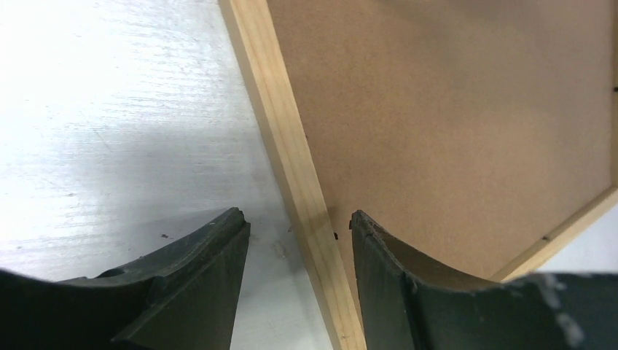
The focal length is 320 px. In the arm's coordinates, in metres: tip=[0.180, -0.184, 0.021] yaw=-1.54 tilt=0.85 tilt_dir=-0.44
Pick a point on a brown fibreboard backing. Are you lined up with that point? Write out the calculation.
Brown fibreboard backing: at (451, 89)
Going straight down, the gripper lands at: (290, 211)
Offset right in the image ≈ 0.116 m
Offset up in the image ≈ 0.065 m
Image right, in the arm's axes = (cos(yaw), sin(yaw)) = (cos(-1.54), sin(-1.54)) = (0.031, -1.000)
Image up, in the arm's axes = (-sin(yaw), cos(yaw)) = (1.000, 0.031)
Move = offset right · image right + offset up · image up = 0.116 · (0.031, -1.000) + 0.065 · (1.000, 0.031) = (0.069, -0.114) m
Goal = tip + move = (0.180, -0.184) + (0.069, -0.114) = (0.249, -0.298) m
Length of the move = √(0.069² + (-0.114)²) = 0.133 m
Lined up (within 0.02 m)? 0.133 ≥ 0.02, so no
